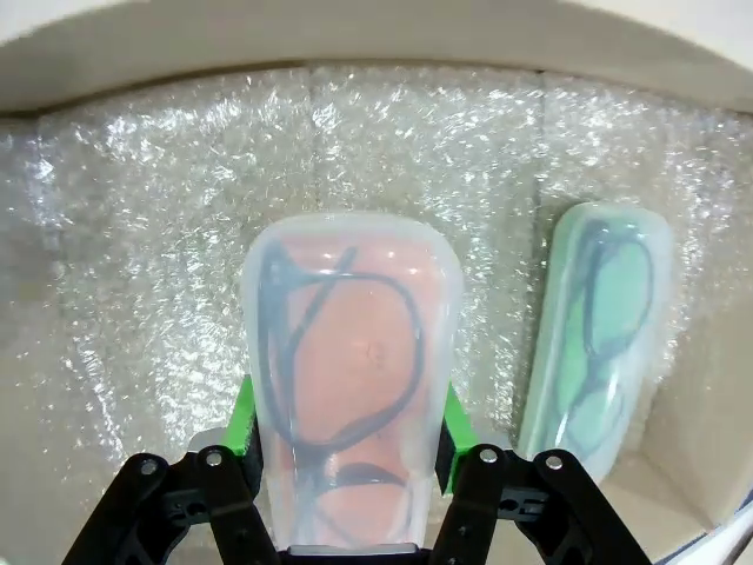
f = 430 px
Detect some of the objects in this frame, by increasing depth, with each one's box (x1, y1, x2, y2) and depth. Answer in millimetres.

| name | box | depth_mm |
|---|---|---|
| bubble wrap | [0, 67, 753, 565] | 147 |
| green glasses case | [518, 204, 673, 483] | 164 |
| cardboard box | [0, 0, 753, 565] | 204 |

